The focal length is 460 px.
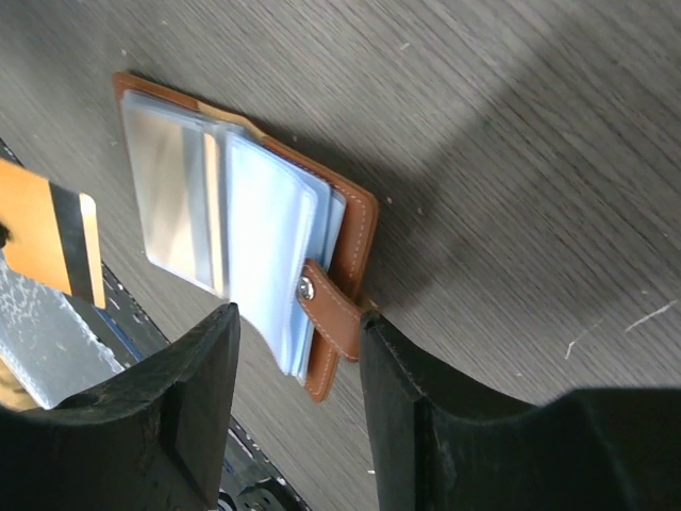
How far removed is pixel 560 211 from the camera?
137 mm

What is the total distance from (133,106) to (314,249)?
113 millimetres

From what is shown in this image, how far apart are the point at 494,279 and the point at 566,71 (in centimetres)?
6.7

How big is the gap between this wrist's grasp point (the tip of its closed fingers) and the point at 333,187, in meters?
0.044

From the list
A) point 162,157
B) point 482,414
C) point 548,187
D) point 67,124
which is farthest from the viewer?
point 67,124

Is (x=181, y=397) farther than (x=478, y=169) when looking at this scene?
No

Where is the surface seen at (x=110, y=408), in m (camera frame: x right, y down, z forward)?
(-0.035, 0.023, 0.066)

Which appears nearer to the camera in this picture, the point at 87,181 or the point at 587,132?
the point at 587,132

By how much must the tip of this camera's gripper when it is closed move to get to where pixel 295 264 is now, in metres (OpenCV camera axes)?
(-0.003, -0.017, 0.022)

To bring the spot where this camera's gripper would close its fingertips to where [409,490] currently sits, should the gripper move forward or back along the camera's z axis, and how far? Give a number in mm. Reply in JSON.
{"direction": "back", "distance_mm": 71}

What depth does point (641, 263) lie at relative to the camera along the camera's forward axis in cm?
13.1

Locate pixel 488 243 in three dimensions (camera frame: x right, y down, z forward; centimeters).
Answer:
(4.8, -0.4, 15.4)

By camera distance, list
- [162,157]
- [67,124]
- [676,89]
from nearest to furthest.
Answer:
[676,89] < [162,157] < [67,124]

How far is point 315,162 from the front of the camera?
0.525 ft

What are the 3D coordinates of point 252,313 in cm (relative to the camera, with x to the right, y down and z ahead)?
(-4.3, 2.8, 21.9)

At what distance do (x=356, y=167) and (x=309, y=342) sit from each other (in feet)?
0.235

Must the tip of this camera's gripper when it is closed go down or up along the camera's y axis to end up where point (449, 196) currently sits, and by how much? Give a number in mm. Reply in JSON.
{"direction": "up", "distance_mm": 39}

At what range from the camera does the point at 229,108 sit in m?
0.189

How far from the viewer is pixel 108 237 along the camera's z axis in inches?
12.09

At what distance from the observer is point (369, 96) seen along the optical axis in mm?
153

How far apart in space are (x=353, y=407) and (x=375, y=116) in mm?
148

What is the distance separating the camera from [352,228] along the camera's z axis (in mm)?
155

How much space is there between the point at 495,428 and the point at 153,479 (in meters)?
0.048

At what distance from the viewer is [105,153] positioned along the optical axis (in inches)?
10.24

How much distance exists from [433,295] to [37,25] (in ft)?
0.832

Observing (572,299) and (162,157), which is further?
(162,157)

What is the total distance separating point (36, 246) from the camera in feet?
0.648
